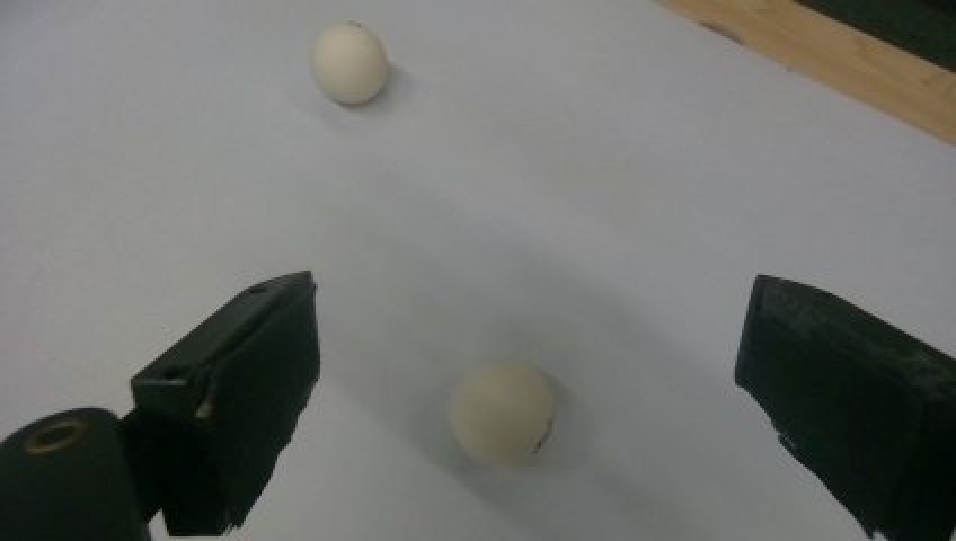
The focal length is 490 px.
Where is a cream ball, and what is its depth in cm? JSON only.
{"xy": [503, 411], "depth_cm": 17.3}
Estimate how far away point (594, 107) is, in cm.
28.2
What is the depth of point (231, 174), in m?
0.247
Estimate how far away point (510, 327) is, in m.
0.223
